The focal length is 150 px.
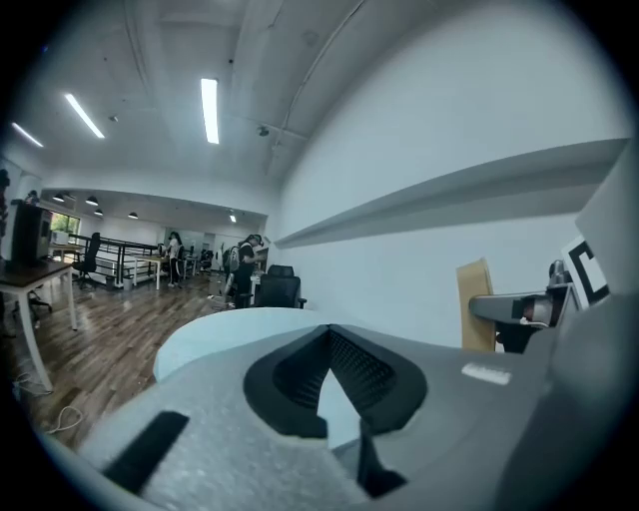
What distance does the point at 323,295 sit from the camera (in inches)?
55.65

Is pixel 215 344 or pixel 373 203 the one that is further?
pixel 373 203

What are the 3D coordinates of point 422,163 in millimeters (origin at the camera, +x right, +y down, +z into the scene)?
(431, -392, 519)

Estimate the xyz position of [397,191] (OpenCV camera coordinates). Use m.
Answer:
(0.357, -0.300, 0.641)

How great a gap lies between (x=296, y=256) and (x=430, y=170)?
6.343ft

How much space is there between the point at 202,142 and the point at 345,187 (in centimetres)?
320.2

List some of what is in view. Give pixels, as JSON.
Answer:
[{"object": "container", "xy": [468, 324]}]

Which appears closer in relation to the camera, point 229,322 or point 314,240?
point 229,322

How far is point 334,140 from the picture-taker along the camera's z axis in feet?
4.178

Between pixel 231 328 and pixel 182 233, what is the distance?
15.823 ft

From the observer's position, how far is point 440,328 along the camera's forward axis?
1.743 feet

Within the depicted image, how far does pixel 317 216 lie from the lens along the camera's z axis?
137.7 centimetres

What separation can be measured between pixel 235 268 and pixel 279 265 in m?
0.926

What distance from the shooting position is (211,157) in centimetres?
251.9

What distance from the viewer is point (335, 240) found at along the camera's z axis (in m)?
1.353

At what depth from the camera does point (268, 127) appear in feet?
6.144

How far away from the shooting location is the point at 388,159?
69.4 cm

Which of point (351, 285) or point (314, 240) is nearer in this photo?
point (351, 285)
